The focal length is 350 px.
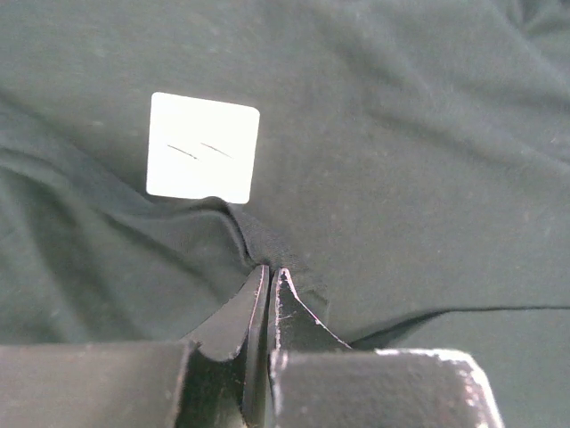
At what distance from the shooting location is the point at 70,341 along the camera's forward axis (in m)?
0.176

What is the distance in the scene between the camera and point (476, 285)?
0.233 metres

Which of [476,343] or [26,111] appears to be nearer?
[26,111]

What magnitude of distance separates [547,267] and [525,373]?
8.3 cm

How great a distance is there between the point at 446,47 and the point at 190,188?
0.540 ft

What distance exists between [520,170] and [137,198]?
0.233 m

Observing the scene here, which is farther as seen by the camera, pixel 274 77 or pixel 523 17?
pixel 523 17

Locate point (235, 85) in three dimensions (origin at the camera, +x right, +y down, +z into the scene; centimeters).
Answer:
(-2.8, -6.6, 17.3)

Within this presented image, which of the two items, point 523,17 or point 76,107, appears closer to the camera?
point 76,107

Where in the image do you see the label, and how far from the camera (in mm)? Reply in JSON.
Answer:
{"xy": [203, 150], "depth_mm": 175}

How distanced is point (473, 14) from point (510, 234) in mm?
139

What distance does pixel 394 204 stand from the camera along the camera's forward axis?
20.7 cm

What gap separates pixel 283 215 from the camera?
0.628 feet

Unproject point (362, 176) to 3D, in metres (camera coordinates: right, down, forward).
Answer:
(0.041, -0.023, 0.198)

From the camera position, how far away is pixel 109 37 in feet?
0.513

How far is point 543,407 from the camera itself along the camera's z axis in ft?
0.888

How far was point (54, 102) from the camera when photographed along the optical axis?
156 mm

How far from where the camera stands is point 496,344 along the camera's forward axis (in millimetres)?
246
